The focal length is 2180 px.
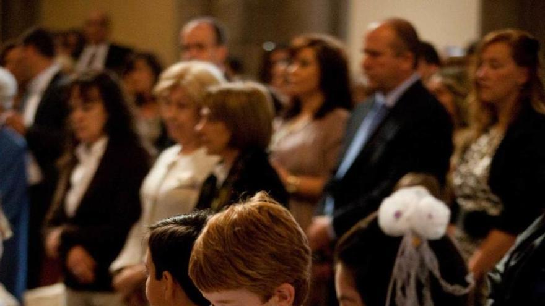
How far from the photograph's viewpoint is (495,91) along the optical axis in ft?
26.5

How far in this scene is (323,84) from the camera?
9.67 meters

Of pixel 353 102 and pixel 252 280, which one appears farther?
pixel 353 102

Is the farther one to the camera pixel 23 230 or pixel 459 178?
pixel 23 230

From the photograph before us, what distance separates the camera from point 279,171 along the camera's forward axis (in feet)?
30.7

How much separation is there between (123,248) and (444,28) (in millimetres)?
4706

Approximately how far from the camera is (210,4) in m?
16.5

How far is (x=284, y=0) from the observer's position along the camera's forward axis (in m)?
15.3

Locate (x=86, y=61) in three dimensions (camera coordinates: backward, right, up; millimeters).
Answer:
(-19094, -1628, 802)

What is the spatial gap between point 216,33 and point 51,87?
1385 mm

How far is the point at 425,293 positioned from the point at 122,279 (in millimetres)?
3100

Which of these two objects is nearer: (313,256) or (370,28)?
(313,256)

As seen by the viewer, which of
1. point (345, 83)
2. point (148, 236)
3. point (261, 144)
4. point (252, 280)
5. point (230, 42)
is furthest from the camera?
point (230, 42)

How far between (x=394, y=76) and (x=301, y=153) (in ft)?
2.71

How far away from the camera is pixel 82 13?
2355 cm

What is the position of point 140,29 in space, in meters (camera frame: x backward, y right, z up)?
(-21.98, -1.33, 1.25)

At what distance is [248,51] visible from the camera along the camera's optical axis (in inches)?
631

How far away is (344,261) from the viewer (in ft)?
20.1

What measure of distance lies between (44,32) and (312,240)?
18.4 ft

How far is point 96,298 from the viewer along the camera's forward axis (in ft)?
31.4

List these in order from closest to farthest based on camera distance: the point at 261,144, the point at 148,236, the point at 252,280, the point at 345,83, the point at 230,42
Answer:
1. the point at 252,280
2. the point at 148,236
3. the point at 261,144
4. the point at 345,83
5. the point at 230,42

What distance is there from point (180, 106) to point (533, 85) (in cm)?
177

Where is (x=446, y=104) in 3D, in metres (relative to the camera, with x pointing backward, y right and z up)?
(-10.24, 0.82, 0.23)
